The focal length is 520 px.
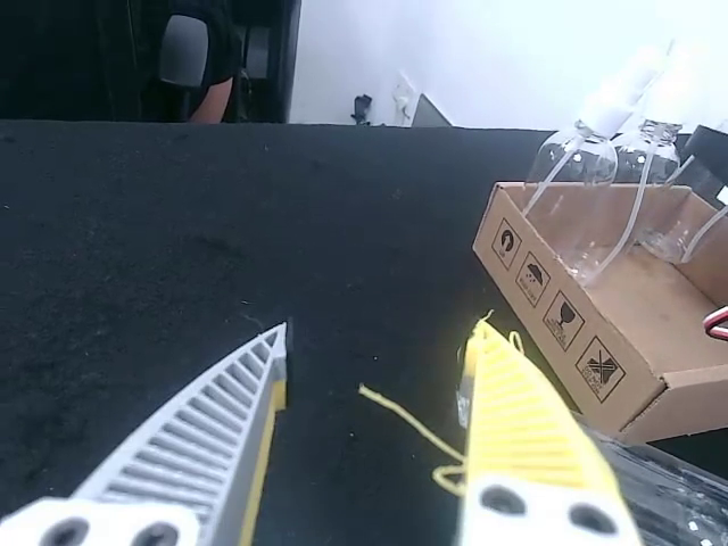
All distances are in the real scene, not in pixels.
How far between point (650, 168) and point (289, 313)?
22.2cm

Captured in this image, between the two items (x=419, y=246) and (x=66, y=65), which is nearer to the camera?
(x=419, y=246)

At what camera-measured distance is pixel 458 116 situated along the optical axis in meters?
1.28

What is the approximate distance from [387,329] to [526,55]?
0.94m

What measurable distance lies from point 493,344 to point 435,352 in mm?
168

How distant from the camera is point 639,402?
22.2cm

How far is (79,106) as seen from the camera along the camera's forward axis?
0.70 meters

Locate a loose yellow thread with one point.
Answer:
(407, 418)

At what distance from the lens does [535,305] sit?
295 millimetres

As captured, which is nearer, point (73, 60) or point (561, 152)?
point (561, 152)

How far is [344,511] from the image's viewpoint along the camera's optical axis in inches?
8.34

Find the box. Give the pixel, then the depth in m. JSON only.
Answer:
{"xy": [575, 313], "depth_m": 0.260}

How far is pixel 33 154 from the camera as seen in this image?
0.38 metres

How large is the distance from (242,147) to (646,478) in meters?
0.36

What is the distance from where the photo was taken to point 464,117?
1.26 m

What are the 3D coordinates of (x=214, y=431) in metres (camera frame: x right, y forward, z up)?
(-0.026, 0.100, -0.032)

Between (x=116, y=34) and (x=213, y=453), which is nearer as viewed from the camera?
(x=213, y=453)

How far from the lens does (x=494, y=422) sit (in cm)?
9.7

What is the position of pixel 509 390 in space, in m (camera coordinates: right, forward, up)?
(0.032, 0.105, -0.025)
